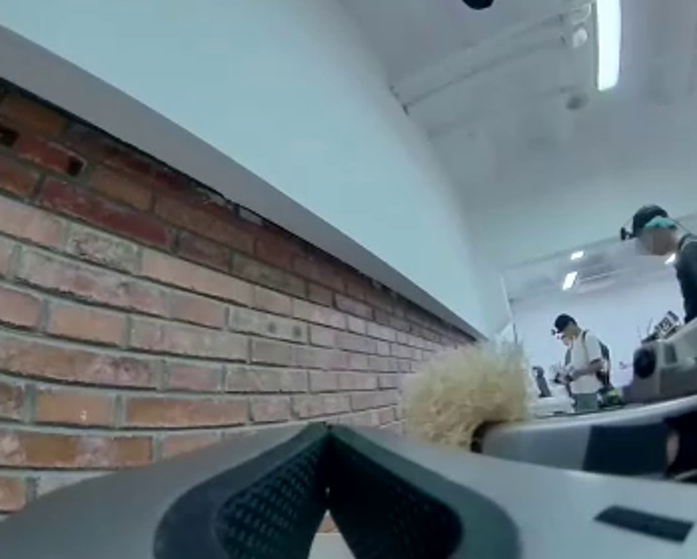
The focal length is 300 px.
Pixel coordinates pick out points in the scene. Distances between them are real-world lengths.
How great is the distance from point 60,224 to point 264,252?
426 millimetres

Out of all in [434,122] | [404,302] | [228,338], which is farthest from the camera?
[434,122]

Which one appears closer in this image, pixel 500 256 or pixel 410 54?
pixel 410 54

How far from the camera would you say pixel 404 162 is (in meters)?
1.51

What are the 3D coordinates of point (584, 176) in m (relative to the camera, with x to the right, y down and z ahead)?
(2.471, -1.060, 2.665)

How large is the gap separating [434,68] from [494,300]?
7.329 ft

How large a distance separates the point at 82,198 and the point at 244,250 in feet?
1.11

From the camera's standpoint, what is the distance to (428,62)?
197.9 centimetres

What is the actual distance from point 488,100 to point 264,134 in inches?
96.45

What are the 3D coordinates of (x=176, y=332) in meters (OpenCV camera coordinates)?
(-0.289, 0.091, 0.460)

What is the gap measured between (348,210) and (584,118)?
3.03 metres

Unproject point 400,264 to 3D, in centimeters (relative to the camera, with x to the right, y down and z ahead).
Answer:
(17.9, -5.2, 103.7)

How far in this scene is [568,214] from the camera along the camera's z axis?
2.71 metres

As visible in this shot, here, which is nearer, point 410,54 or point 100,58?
point 100,58

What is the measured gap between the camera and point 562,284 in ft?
14.01

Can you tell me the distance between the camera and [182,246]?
506 mm

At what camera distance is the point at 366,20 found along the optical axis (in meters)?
1.65

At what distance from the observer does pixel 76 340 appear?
1.053ft

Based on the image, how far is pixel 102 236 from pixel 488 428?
20.83 inches

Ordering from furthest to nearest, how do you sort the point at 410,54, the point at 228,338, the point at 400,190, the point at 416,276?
1. the point at 410,54
2. the point at 400,190
3. the point at 416,276
4. the point at 228,338

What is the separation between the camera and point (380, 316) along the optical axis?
114.3 cm

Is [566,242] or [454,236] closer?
[454,236]

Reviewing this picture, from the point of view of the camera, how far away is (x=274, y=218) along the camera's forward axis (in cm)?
66.1
